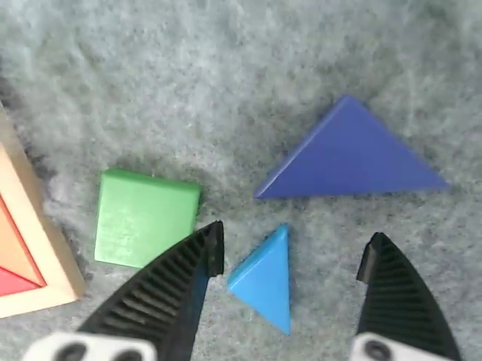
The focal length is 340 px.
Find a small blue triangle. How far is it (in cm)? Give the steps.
Location: (265, 277)
Opposite edges: (228, 279), (289, 278)
Size in the image = sqrt((289 - 228)**2 + (279 - 278)**2) = 61 px
Actual size ~ 2.5 cm
Distance from the camera = focal length * actual size / size in the image = 340 * 2.5 / 61 = 13.9 cm
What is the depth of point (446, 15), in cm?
11.1
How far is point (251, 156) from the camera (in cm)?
12.9
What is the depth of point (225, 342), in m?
0.155
